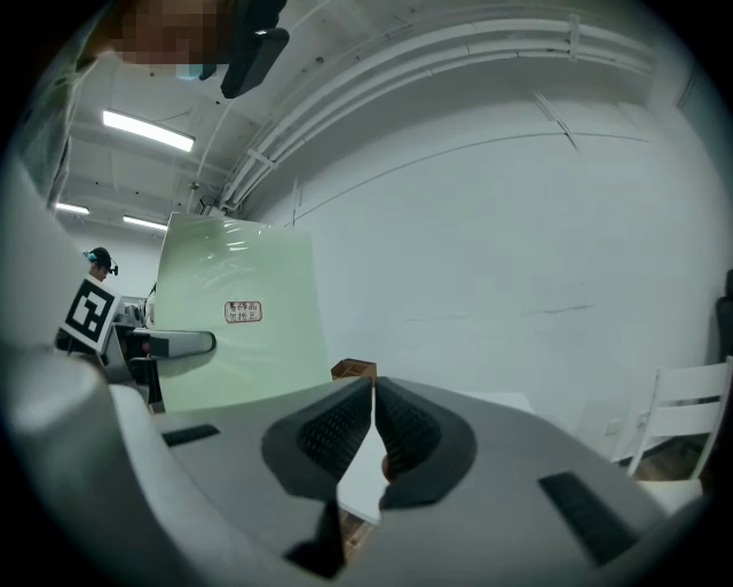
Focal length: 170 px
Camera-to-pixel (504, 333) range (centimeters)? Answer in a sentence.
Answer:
Pixel (504, 333) sits about 70.2 cm away.
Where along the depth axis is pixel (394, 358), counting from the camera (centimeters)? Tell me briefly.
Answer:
Looks like 99.3 cm.
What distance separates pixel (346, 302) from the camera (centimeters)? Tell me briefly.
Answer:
About 122.9 cm.
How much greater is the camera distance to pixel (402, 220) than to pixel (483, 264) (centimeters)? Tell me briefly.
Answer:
Roughly 27.1 cm.
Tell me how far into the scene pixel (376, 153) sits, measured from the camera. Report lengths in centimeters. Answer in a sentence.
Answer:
I'd say 124.4 cm.
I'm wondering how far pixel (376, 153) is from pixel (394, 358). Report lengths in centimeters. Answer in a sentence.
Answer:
My estimate is 160.3 cm.
